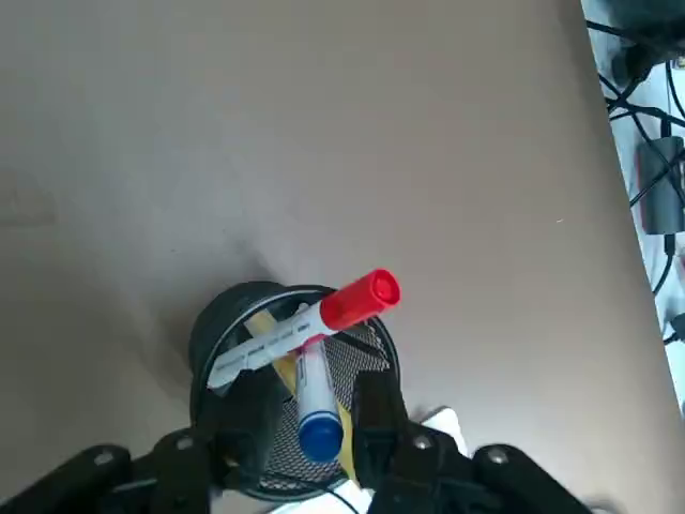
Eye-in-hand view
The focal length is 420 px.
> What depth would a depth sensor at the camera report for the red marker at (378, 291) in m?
Around 0.146 meters.
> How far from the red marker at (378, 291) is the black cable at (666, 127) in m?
Around 0.418 meters.
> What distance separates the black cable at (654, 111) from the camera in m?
Around 0.398 meters.
